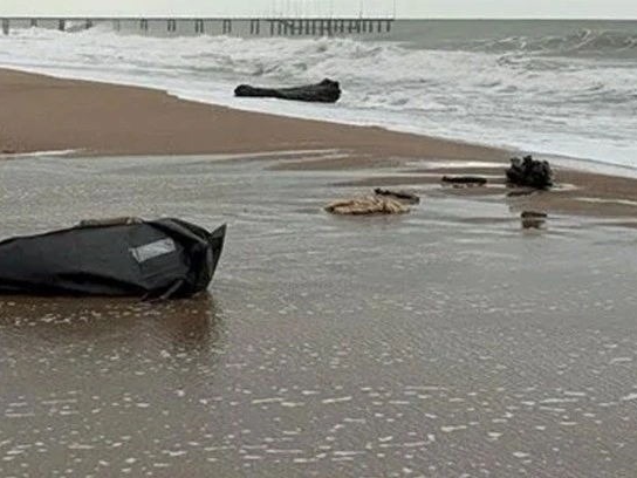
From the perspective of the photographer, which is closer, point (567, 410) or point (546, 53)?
point (567, 410)

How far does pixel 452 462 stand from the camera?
11.2ft

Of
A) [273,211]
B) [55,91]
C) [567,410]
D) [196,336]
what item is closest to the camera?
[567,410]

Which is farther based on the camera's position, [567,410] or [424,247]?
[424,247]

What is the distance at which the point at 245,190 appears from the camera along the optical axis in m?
9.26

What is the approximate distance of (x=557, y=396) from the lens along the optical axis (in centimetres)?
405

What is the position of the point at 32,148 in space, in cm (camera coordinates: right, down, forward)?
(-290, -92, 1249)

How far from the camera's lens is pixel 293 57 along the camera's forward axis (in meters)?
40.9

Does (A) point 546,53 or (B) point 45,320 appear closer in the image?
(B) point 45,320

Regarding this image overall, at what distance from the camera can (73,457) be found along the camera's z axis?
342 cm

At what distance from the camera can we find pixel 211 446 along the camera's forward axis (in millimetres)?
3534

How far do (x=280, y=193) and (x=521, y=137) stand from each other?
616 cm

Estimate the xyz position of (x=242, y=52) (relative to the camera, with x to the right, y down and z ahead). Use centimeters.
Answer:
(-300, -743, 4887)

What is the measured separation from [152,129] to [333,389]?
10.8 meters

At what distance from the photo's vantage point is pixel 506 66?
3169 cm

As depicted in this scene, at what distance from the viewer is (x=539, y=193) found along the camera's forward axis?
9.17 meters

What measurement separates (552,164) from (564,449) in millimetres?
8106

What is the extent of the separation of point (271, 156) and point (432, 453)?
8.47 meters

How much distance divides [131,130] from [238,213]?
21.6ft

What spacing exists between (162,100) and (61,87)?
340 cm

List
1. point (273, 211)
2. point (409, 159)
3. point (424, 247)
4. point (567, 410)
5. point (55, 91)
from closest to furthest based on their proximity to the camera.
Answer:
point (567, 410), point (424, 247), point (273, 211), point (409, 159), point (55, 91)

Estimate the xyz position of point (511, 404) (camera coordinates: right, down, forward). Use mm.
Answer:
(624, 537, 3957)

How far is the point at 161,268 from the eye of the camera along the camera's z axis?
18.0 feet
